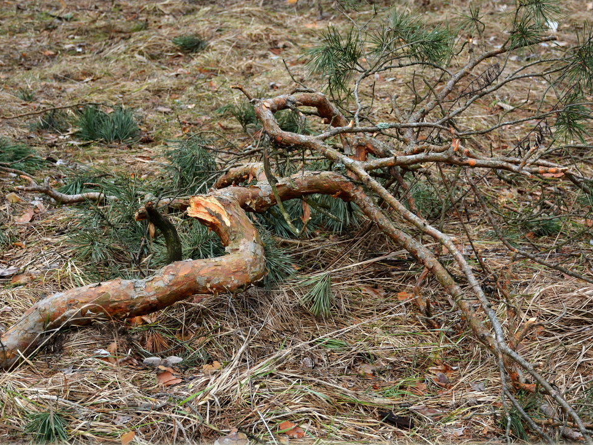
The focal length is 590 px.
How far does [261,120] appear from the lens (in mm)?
3281

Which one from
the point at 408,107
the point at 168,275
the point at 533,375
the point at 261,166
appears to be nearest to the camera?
the point at 533,375

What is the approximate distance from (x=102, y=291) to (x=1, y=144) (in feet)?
7.99

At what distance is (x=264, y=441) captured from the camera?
224 centimetres

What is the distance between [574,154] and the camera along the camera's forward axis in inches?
201

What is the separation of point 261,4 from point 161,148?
367 cm

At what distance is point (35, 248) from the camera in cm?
344

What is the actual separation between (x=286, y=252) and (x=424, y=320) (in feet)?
2.80

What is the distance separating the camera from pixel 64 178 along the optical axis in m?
4.37

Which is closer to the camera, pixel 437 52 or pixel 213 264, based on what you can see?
pixel 213 264

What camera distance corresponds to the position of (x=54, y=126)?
17.0ft

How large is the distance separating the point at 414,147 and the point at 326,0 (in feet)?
16.7

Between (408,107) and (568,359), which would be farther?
(408,107)

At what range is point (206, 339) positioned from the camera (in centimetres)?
278

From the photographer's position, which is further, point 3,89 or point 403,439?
point 3,89

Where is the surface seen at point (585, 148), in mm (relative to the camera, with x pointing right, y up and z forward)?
(1577, 402, 3234)

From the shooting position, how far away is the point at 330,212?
3.63m

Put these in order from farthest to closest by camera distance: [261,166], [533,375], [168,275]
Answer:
[261,166]
[168,275]
[533,375]

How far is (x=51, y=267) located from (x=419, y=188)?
228 cm

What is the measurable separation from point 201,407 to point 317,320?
0.84 m

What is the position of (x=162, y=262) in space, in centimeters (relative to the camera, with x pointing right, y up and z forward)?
(-71, -21, 316)

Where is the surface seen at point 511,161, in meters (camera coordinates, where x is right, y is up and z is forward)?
(1.07, 0.31, 2.95)

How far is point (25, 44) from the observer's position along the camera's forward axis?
278 inches
